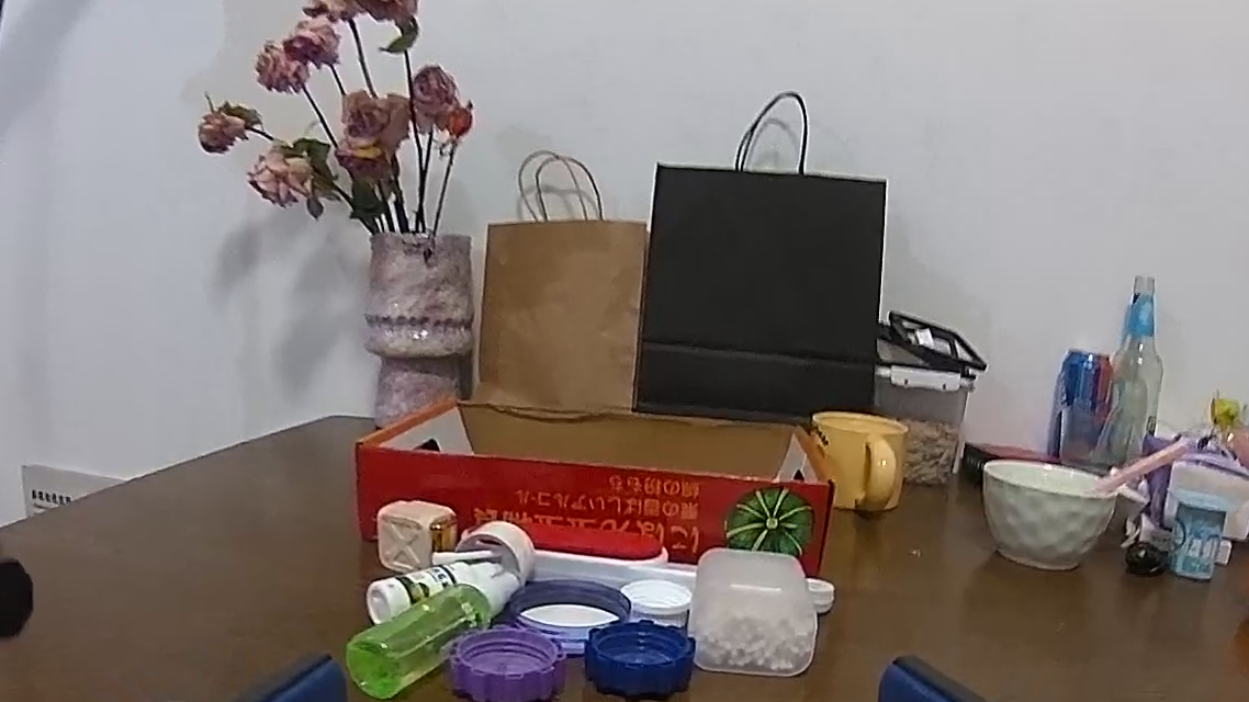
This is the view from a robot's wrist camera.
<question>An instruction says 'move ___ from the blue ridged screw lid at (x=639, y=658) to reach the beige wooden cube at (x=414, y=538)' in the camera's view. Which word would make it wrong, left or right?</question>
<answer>Right.</answer>
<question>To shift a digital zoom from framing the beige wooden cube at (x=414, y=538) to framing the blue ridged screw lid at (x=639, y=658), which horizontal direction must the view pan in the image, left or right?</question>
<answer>Right.</answer>
